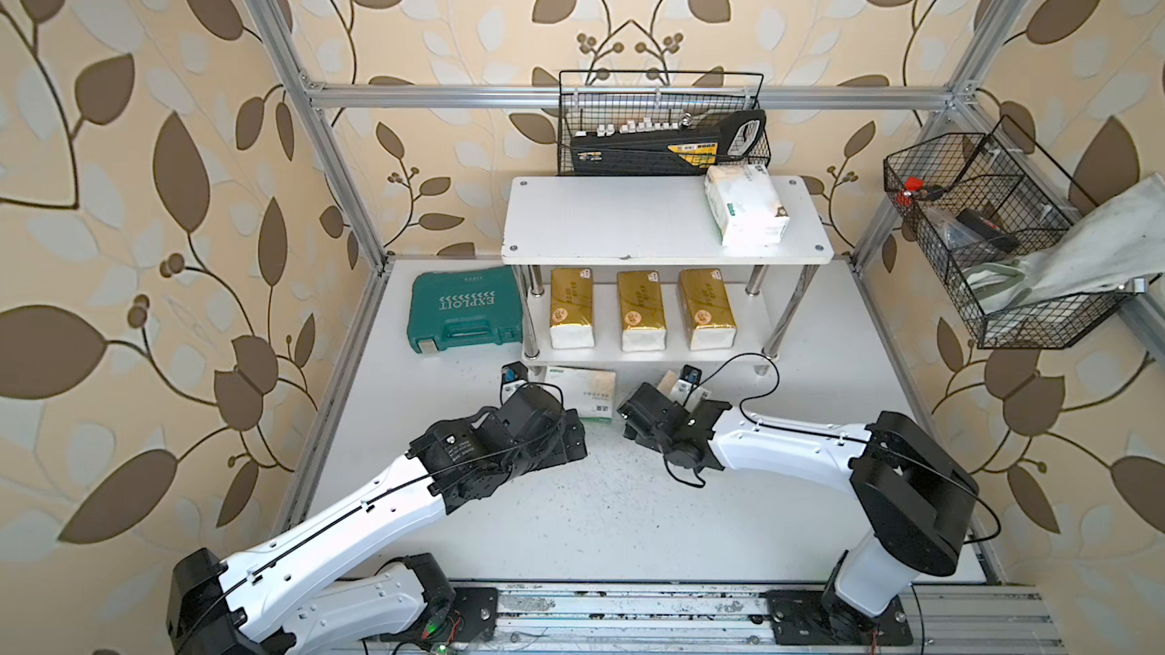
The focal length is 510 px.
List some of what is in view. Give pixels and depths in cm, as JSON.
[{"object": "gold tissue pack", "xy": [710, 321], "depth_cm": 93.5}, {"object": "black yellow tool box", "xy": [682, 144], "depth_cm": 81.9}, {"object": "white two-tier shelf", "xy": [610, 226], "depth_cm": 79.6}, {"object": "aluminium base rail", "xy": [544, 635], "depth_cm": 74.0}, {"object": "aluminium cage frame", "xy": [328, 106], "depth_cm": 96.6}, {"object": "green plastic tool case", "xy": [468, 306], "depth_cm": 107.0}]
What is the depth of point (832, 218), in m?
1.175
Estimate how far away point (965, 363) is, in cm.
93.7
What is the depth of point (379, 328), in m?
1.107
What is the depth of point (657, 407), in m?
0.697
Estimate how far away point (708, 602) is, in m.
0.772
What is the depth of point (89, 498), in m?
0.560
